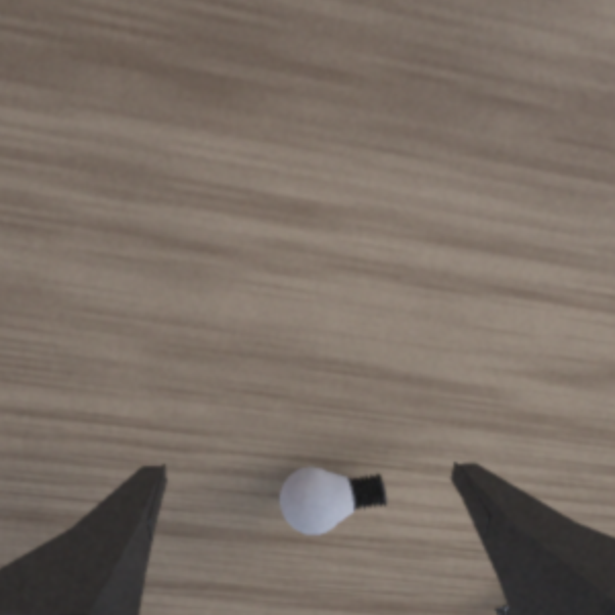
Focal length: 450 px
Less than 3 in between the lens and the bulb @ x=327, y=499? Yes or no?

no

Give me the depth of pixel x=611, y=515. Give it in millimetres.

about 195 mm

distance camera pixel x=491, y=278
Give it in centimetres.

about 15.0 cm

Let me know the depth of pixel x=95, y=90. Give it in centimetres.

about 11.7 cm

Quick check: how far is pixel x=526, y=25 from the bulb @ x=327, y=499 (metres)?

about 0.147 m

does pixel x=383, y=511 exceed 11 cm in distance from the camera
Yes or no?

yes

